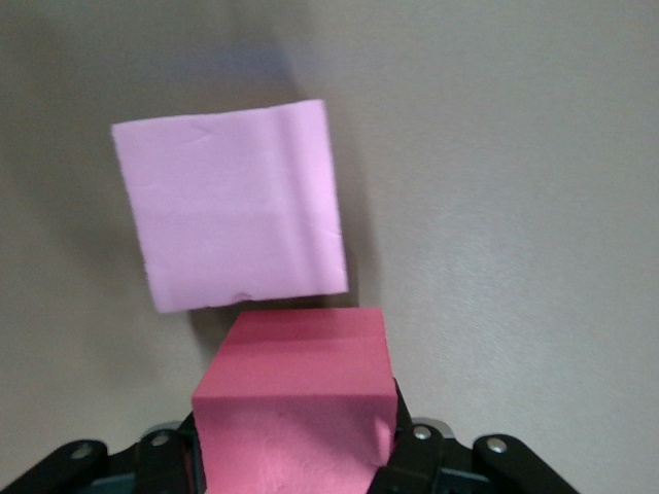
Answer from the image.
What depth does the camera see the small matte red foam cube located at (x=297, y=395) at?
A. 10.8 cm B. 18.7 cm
A. 10.8 cm
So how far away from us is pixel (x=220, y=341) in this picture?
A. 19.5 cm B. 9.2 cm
A. 19.5 cm
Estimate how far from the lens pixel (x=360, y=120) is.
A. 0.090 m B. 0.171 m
B. 0.171 m
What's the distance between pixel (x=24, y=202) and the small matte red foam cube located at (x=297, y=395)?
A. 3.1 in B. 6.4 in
B. 6.4 in
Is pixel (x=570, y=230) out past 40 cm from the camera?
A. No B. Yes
A. No
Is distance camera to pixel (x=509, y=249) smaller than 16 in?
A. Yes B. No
A. Yes
